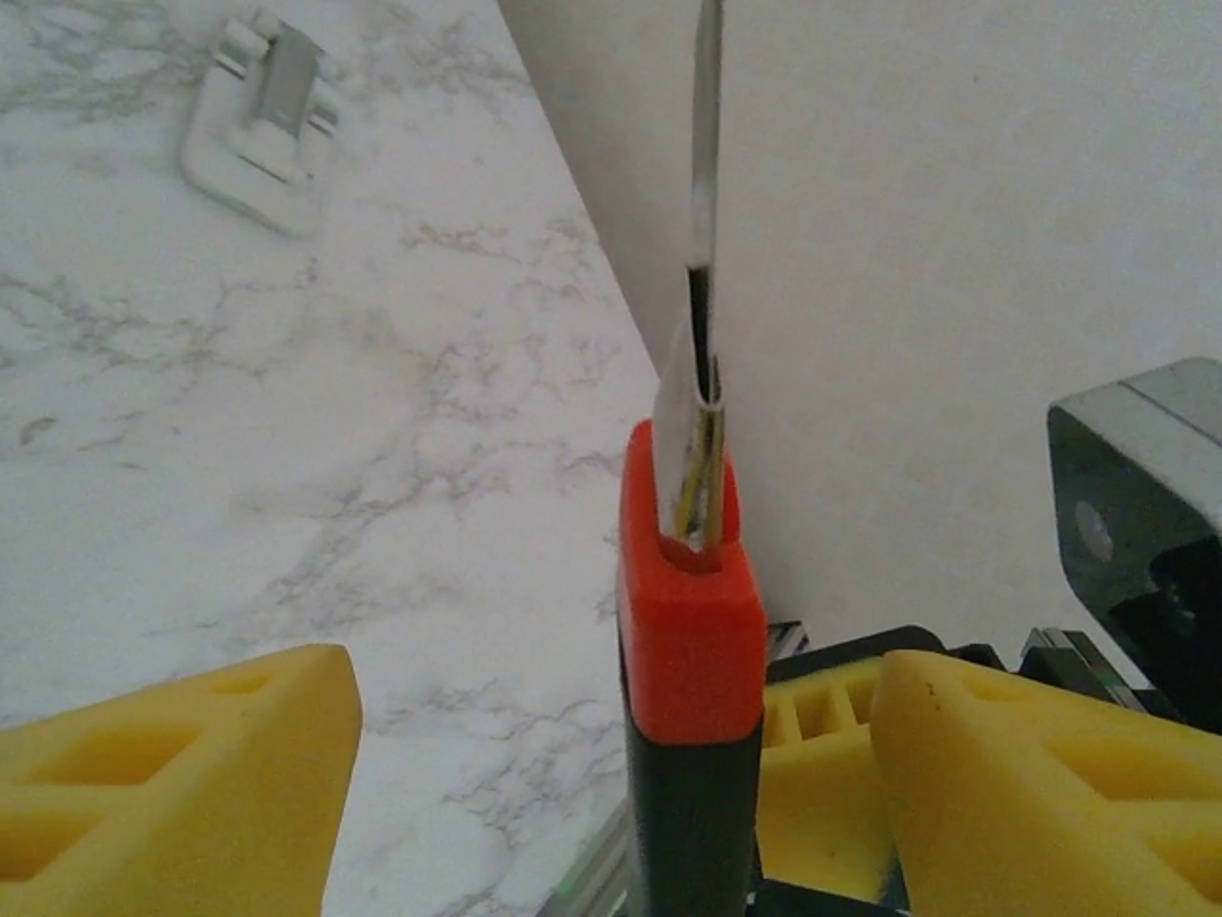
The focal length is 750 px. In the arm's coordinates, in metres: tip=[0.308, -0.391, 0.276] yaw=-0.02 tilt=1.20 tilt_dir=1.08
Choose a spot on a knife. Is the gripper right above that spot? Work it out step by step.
Knife: at (692, 650)
Where the gripper would land: (28, 761)
Error right in the image ≈ -0.017 m, ignoring height (the point only appears right of the landing spot because of the viewpoint)
Error up in the image ≈ -0.001 m
Image right, in the arm's axes = (cos(yaw), sin(yaw)) = (cos(-0.02), sin(-0.02)) = (1.000, -0.020)
Image up, in the arm's axes = (-sin(yaw), cos(yaw)) = (0.020, 1.000)
Move = error right × image right + error up × image up = -0.017 × (1.000, -0.020) + (-0.001) × (0.020, 1.000) = (-0.017, -0.001) m
Goal = tip + move = (0.308, -0.391) + (-0.017, -0.001) = (0.291, -0.392) m
Distance to move = √((-0.017)² + (-0.001)²) = 0.017 m
Lined up (within 0.02 m)? 0.017 < 0.02, so yes
